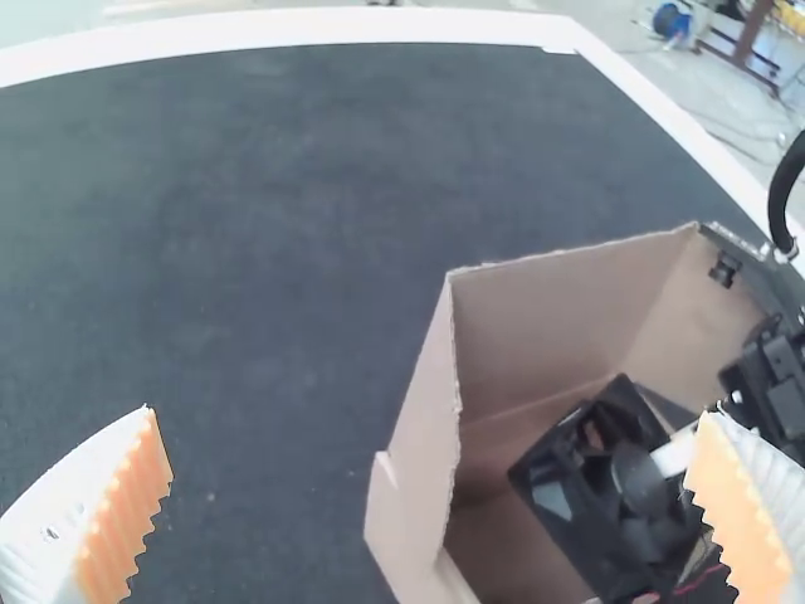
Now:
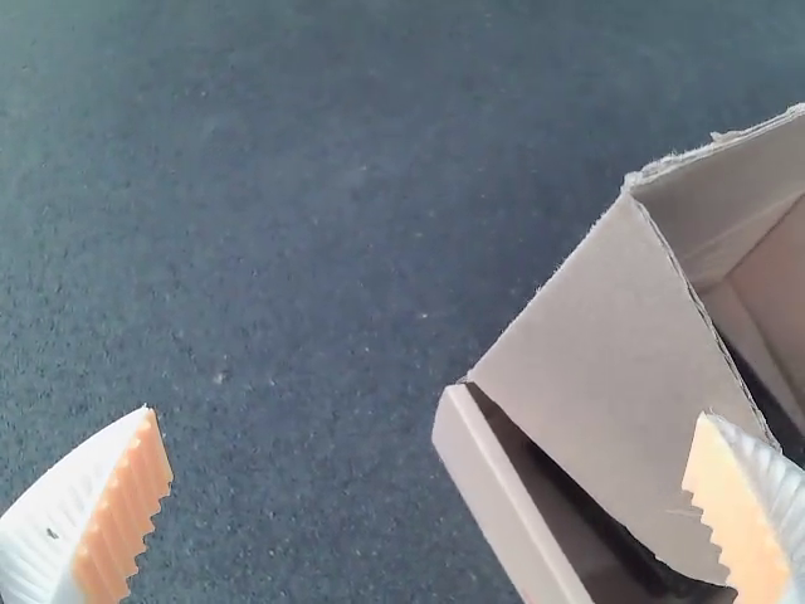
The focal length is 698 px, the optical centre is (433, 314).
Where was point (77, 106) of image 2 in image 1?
[103, 294]
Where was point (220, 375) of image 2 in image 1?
[212, 495]
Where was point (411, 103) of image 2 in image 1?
[349, 334]
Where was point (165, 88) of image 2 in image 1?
[172, 297]
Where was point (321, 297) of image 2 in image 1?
[284, 454]
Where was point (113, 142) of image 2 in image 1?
[133, 328]
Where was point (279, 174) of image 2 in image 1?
[256, 371]
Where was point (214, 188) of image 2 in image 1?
[209, 374]
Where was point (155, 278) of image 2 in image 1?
[165, 427]
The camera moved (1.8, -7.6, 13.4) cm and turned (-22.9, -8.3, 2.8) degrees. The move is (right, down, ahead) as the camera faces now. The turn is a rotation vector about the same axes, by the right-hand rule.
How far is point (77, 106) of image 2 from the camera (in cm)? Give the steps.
Same point in image 1: (103, 294)
Lens distortion: too large to triangulate
Depth: about 33.9 cm
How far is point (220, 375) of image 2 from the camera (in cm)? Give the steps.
Same point in image 1: (212, 495)
Lens distortion: too large to triangulate
Depth: about 28.9 cm
